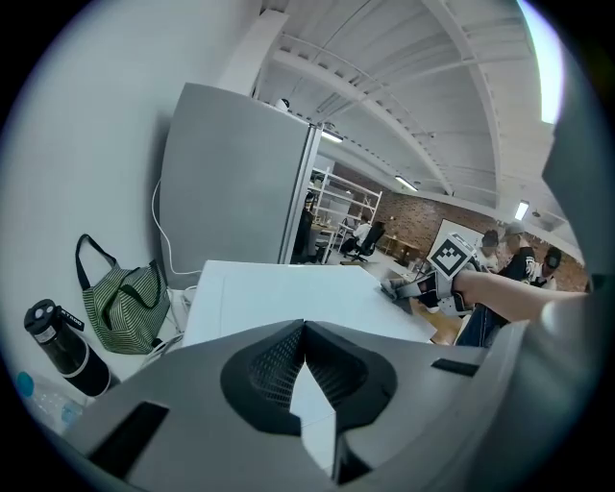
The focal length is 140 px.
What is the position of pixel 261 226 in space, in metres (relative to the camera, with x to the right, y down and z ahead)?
(-0.186, -0.061, 0.577)

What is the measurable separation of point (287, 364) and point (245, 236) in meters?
0.542

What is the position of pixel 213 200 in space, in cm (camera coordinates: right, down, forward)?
(-33.9, -14.9, 46.4)

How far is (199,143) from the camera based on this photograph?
380 mm

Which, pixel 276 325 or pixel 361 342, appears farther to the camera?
pixel 276 325

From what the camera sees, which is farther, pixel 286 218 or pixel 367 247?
pixel 367 247

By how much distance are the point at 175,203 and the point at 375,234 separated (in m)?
3.134

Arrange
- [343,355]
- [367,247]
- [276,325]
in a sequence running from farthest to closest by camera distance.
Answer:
1. [367,247]
2. [276,325]
3. [343,355]

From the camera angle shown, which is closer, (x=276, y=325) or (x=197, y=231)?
(x=276, y=325)

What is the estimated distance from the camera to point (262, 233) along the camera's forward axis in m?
0.587

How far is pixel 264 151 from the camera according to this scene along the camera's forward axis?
500 mm

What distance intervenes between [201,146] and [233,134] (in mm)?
123

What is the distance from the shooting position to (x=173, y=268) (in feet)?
1.432

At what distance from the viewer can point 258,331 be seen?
77 millimetres

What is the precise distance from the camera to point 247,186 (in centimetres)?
51.0

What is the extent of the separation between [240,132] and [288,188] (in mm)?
293

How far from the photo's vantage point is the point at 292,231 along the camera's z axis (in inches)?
25.54

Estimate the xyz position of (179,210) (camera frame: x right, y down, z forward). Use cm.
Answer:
(-45.4, -10.8, 41.1)

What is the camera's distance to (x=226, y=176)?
46.2 centimetres

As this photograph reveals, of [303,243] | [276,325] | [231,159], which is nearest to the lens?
[276,325]

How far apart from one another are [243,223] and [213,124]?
393 millimetres

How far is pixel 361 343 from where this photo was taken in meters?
0.063

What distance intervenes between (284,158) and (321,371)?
0.642 meters
